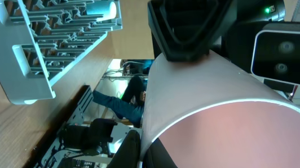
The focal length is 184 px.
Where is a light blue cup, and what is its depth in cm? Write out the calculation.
Location: (100, 9)
Opposite edges: (86, 13), (115, 8)
Size in pixels = √((115 - 86)² + (13 - 8)²) = 29 px
Real size ≈ 10.2 cm
Depth = focal length × real size / size in pixels = 184 × 10.2 / 29 = 64.7 cm
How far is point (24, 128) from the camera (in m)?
0.40
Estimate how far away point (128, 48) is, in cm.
94.8
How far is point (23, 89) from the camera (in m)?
0.34
